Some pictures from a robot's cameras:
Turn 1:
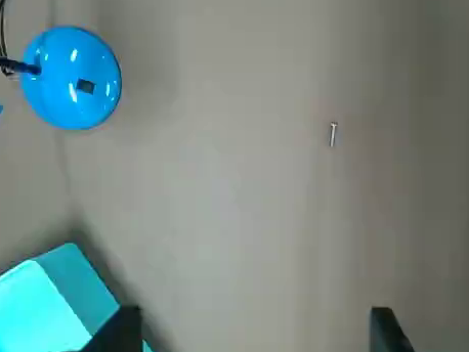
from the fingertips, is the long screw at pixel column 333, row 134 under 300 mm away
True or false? false
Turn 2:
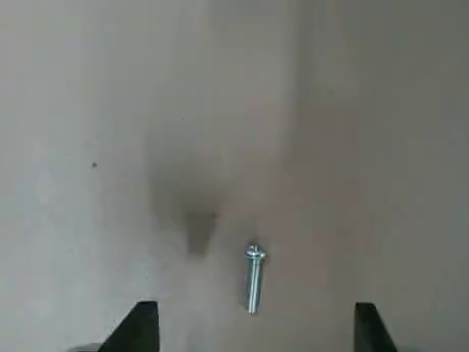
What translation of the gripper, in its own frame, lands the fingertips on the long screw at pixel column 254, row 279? left: 4 mm, up: 3 mm, forward: 30 mm
